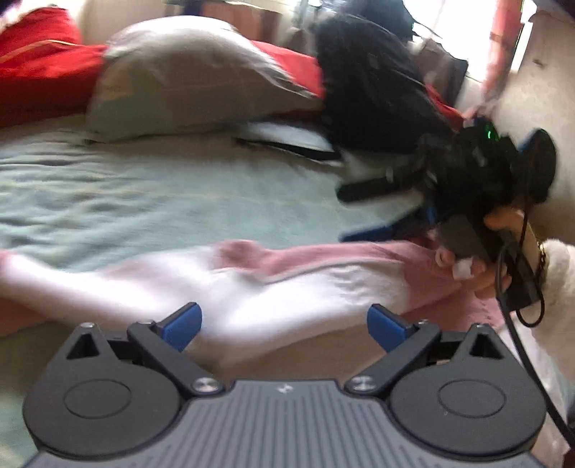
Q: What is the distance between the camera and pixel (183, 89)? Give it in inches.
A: I'd estimate 15.3 in.
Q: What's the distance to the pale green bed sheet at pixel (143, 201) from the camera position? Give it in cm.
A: Maybe 27.2 cm.
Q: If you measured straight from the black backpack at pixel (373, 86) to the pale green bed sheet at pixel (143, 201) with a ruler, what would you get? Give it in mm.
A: Estimated: 452 mm.
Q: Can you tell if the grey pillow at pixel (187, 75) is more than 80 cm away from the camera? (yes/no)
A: no
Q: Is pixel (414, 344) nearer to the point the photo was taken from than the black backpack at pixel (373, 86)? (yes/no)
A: yes
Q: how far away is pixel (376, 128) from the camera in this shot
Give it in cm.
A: Maybe 48.3 cm.
